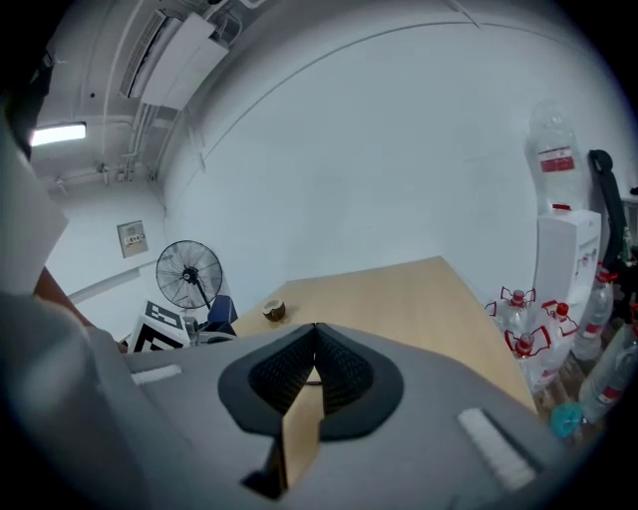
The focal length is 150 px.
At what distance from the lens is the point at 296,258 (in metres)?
1.026

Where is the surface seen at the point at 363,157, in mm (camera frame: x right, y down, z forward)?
(242, -476, 673)

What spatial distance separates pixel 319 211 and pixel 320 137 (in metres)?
0.427

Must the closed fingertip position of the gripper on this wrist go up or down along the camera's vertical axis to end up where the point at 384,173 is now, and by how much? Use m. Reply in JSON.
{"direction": "up", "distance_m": 0.435}

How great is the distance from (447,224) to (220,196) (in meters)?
1.687

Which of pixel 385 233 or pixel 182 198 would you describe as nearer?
pixel 385 233

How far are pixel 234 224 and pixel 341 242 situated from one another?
37.52 inches

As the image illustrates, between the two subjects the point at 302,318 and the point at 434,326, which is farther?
the point at 302,318

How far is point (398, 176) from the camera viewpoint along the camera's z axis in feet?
2.069

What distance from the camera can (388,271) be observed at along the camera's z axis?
0.710 meters

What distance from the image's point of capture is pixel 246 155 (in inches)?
38.47

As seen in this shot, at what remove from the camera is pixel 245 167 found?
1.009m

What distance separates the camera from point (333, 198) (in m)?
0.802

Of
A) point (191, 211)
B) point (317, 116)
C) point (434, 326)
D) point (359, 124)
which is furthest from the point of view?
point (191, 211)

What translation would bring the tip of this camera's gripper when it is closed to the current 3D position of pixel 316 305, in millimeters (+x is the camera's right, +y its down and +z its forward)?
(11, 186, 537)

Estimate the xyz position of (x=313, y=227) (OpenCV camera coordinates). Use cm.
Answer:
(-1.3, -14.5, 90.5)

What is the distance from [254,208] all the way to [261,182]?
20.3cm

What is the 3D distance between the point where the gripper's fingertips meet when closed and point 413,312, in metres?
0.425

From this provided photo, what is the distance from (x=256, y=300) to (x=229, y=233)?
0.690 metres

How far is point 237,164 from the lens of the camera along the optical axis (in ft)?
3.405

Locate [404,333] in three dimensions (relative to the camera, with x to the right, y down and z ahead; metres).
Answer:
(0.228, 0.212, 0.328)

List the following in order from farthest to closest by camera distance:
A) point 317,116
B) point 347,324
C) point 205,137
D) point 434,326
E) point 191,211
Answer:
point 191,211 > point 205,137 > point 317,116 > point 347,324 > point 434,326

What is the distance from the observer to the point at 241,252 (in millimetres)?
1276

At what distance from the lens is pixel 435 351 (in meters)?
0.237

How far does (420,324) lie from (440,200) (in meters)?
0.588

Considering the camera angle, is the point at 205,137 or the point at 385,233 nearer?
the point at 385,233

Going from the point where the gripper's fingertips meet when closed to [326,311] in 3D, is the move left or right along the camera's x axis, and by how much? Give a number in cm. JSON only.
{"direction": "right", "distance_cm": 5.0}
